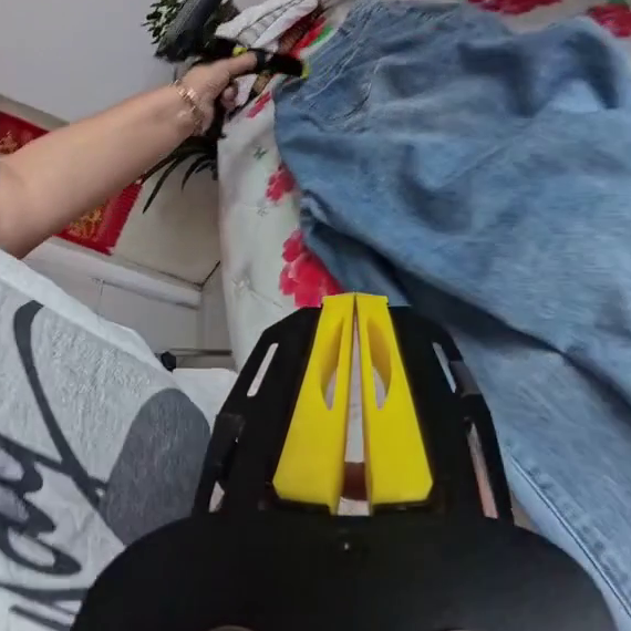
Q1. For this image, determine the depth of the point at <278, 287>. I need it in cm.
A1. 38.4 cm

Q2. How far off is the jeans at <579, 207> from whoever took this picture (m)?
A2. 0.153 m

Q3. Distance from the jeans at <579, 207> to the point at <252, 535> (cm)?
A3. 24.2 cm

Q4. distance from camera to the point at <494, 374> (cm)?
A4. 17.8 cm

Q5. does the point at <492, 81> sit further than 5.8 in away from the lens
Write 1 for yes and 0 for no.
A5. 1

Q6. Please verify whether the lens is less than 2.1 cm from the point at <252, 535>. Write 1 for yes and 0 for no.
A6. 0

